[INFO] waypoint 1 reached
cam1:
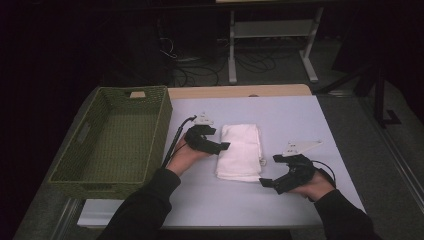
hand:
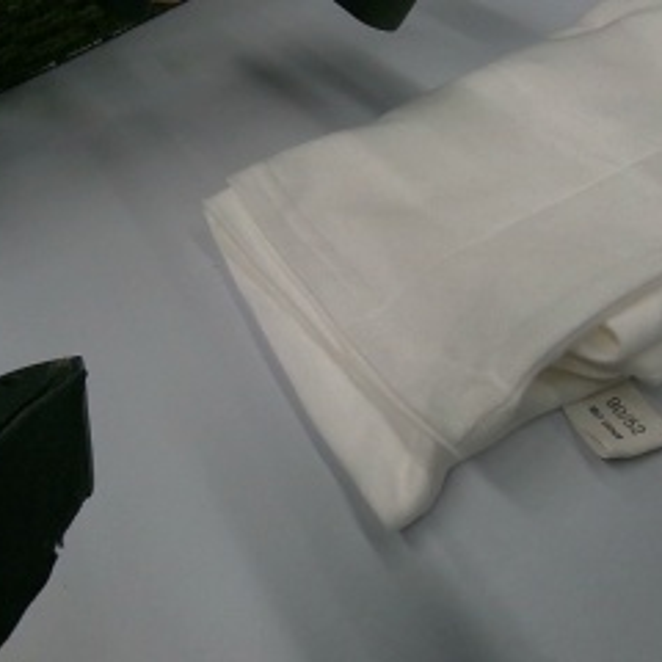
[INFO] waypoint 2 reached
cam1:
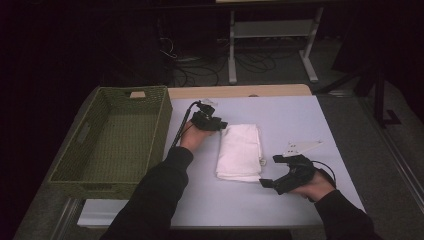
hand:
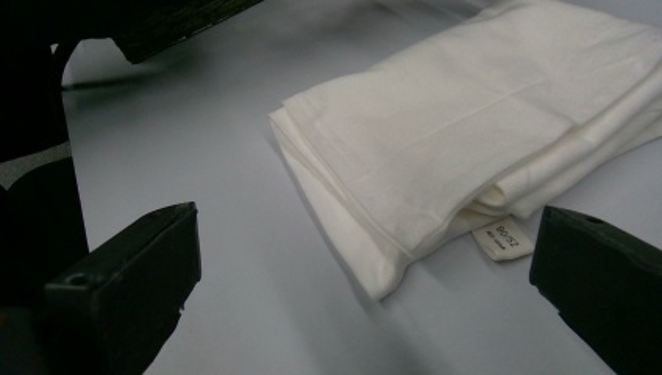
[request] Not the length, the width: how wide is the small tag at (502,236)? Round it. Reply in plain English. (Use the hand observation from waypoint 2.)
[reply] 2 centimetres wide.
